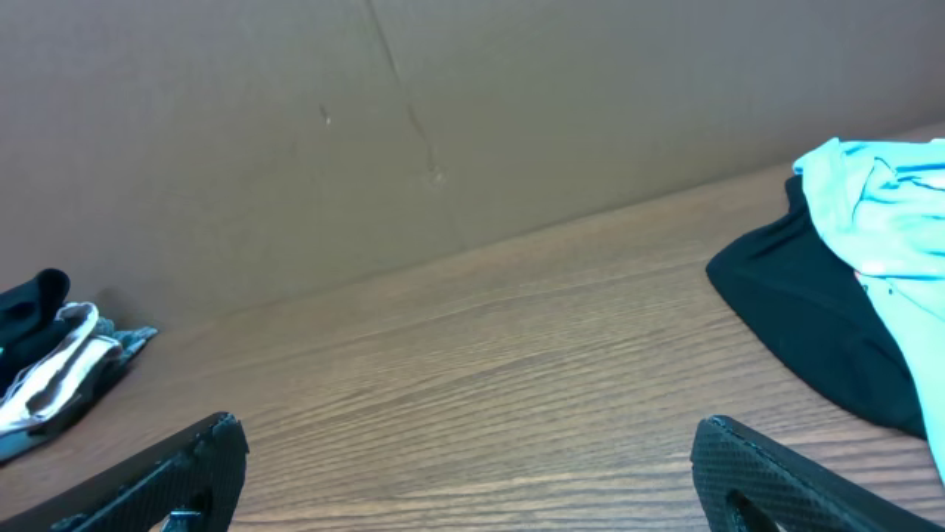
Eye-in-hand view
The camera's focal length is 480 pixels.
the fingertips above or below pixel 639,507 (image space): Above.
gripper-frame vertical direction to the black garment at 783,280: Down.
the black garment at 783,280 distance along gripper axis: 0.258 m.
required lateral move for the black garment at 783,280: Right.
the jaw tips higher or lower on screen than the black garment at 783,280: Lower.
